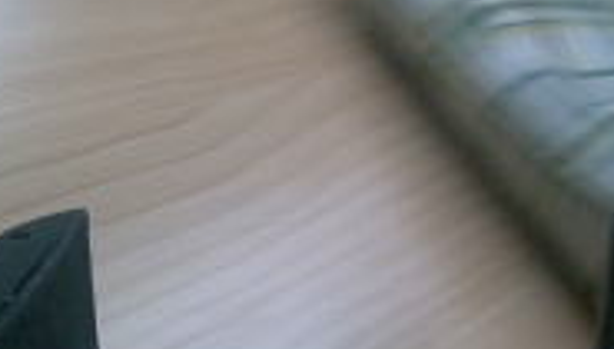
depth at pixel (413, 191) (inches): 6.9
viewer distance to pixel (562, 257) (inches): 6.7
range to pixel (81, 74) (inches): 6.6
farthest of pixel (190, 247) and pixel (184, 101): pixel (184, 101)
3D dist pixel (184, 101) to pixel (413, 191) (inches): 2.3
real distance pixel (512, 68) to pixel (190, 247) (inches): 3.6
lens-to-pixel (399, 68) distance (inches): 8.1
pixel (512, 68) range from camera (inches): 7.0
